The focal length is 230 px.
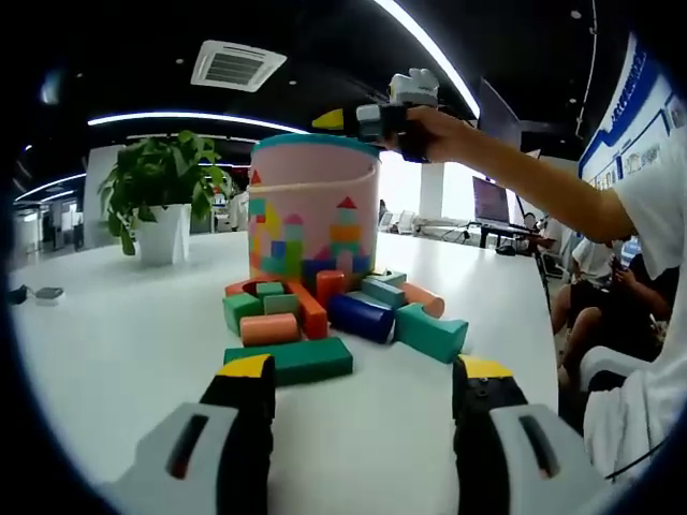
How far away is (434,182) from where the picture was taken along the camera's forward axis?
4550mm

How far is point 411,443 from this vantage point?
9.1 cm

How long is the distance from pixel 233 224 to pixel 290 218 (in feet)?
9.592

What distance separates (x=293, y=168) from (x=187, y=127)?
535.2cm

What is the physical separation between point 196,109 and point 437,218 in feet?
17.029

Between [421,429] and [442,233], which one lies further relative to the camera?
[442,233]

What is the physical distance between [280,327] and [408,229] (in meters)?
4.267

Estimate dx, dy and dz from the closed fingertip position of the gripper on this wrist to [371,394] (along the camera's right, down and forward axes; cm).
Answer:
(1.2, 3.8, 0.8)

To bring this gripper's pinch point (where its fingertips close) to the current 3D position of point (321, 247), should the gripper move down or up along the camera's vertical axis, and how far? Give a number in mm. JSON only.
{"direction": "up", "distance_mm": 66}

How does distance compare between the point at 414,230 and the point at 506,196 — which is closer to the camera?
the point at 506,196

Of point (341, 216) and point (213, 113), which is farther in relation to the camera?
point (213, 113)

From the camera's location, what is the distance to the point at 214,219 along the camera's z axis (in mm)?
2305

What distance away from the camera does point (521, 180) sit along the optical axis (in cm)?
25.5

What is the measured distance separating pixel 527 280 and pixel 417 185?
4.840 meters

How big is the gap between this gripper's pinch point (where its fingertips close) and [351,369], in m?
0.040

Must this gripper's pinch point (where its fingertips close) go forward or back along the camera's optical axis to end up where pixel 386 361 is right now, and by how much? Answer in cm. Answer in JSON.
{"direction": "forward", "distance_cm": 4.5}

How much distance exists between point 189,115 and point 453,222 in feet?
17.521

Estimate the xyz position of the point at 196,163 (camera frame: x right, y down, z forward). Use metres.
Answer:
(-0.329, -0.199, 0.346)

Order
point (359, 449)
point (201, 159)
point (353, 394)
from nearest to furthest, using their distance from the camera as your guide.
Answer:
point (359, 449), point (353, 394), point (201, 159)

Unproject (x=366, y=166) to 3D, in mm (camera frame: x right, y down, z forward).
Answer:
(11, -117, 266)

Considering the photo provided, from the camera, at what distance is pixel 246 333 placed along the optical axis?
0.151m

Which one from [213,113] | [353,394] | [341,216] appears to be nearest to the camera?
[353,394]

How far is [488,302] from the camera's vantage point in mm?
296

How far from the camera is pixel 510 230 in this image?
83.9 centimetres

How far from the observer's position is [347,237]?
0.881 ft

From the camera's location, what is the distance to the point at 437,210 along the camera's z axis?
456.5cm

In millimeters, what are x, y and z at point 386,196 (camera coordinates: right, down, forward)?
(704, -1565, 5372)
